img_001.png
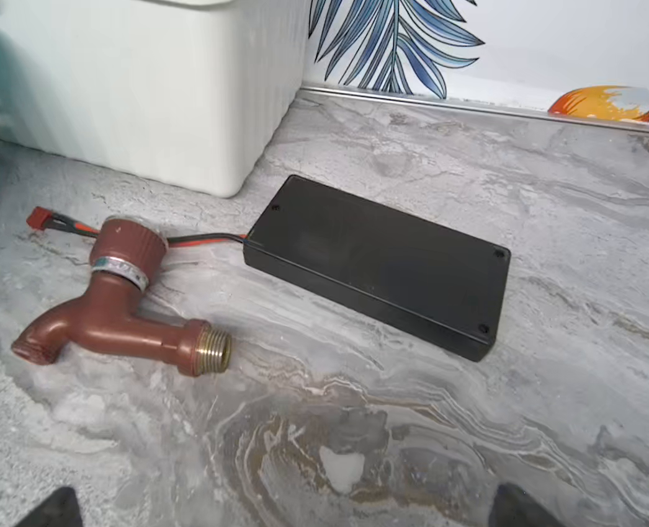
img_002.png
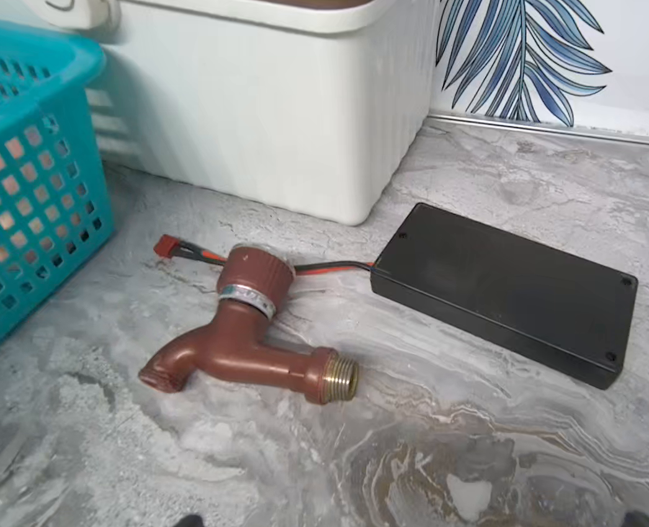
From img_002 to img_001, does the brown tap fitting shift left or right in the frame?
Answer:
left
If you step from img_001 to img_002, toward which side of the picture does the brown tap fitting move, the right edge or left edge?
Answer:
right edge
